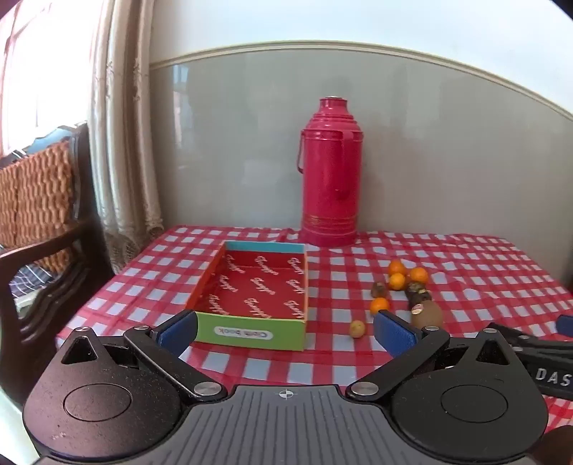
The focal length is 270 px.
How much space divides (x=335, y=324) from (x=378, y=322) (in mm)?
277

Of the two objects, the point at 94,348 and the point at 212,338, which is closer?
the point at 94,348

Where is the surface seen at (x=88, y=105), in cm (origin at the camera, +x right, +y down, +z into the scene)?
(-60.4, -43.5, 56.5)

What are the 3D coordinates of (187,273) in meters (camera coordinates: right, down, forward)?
(-0.205, 0.054, 0.527)

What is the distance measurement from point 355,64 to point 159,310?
75.4 cm

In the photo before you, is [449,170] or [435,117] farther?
[449,170]

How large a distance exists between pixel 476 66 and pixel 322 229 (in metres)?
0.732

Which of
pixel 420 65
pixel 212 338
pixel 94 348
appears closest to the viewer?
pixel 94 348

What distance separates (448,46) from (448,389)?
2.984ft

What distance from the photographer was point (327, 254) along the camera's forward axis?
2.024ft

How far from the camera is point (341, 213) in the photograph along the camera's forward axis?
0.616 m

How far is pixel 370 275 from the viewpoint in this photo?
531mm

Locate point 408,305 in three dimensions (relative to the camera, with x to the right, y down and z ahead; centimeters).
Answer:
(21.5, 10.2, 43.0)

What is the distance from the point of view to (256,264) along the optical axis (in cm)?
55.1

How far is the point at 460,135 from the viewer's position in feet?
2.040

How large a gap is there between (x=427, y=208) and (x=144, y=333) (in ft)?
2.662

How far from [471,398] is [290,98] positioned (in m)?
0.753

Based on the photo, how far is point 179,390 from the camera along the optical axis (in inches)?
2.40

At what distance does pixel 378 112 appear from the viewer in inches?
25.15

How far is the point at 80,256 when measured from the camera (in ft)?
2.278

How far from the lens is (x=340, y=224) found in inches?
24.71

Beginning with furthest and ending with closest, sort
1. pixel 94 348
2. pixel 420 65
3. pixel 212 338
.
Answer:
pixel 420 65
pixel 212 338
pixel 94 348

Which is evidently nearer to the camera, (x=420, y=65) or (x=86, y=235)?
(x=420, y=65)
